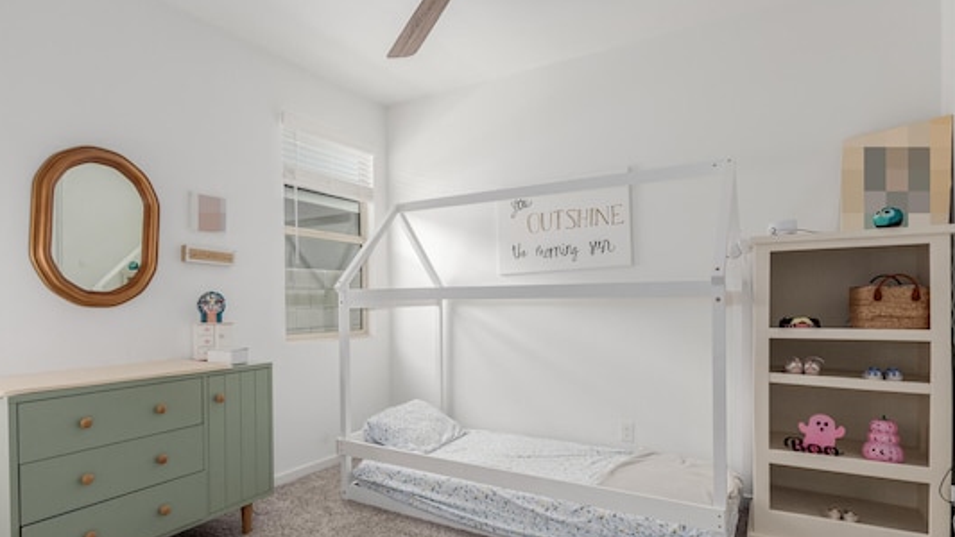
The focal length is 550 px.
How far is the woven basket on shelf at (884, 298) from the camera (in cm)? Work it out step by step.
Opposite edges: (848, 301), (929, 301)
Real span ≈ 32.3 cm
Apparent span = 929 - 848 = 81 px
Distance from the camera = focal length · real span / apparent span = 550 · 32.3 / 81 = 219.3 cm
